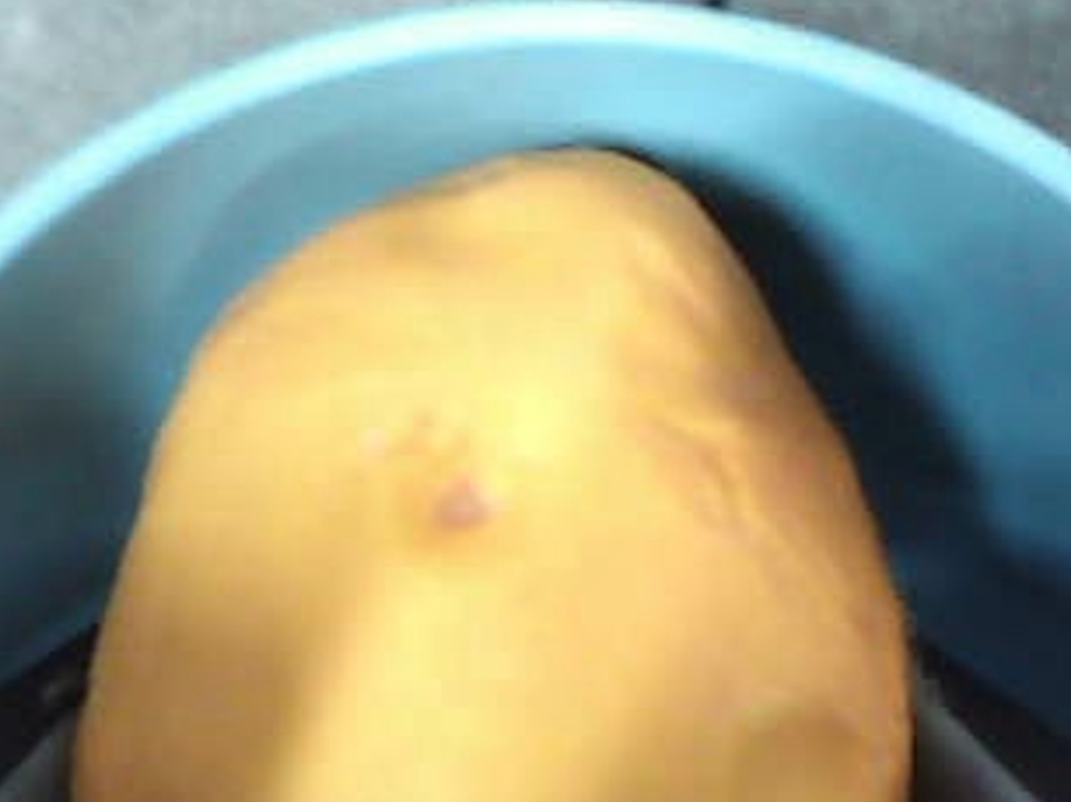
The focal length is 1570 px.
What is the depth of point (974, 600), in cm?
14.9
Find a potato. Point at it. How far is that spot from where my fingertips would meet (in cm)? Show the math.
Where the fingertips would meet: at (496, 670), depth ≈ 13.4 cm
Potato: at (495, 737), depth ≈ 8.7 cm
Forward = object depth − fingertip depth = 8.7 − 13.4 = -4.7 cm
Right of the fingertips ≈ 0.0 cm
Down from the fingertips ≈ -0.5 cm
Distance = √(forward² + right² + down²) = √((-4.7)² + 0.0² + (-0.5)²) = 4.7 cm
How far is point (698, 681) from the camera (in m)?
0.091
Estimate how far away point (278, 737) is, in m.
0.091
